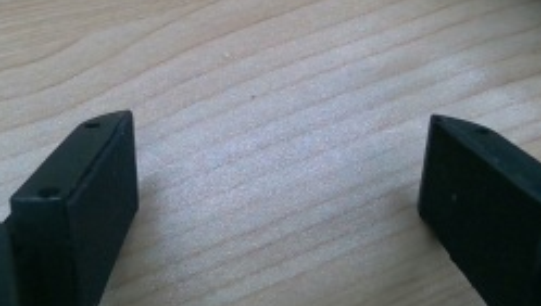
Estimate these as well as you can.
the depth at the spot at (185, 244)?
(a) 2 centimeters
(b) 11 centimeters
(c) 5 centimeters
Answer:
b
How far into the scene is the spot at (387, 181), counting from the camera?
(a) 25 centimeters
(b) 12 centimeters
Answer:
b
How far is the spot at (498, 111) to the spot at (283, 228)?
(a) 6 centimeters
(b) 3 centimeters
Answer:
a
Estimate how far from the lens the spot at (135, 74) is.
(a) 46 centimeters
(b) 29 centimeters
(c) 19 centimeters
(d) 12 centimeters
Answer:
d
Could you tell me how far apart the spot at (300, 96) and the spot at (140, 268) really are?
(a) 3 centimeters
(b) 6 centimeters
Answer:
b
Of the spot at (498, 111) and the spot at (140, 268), is the latter farther from the camera?
(a) Yes
(b) No
Answer:
b
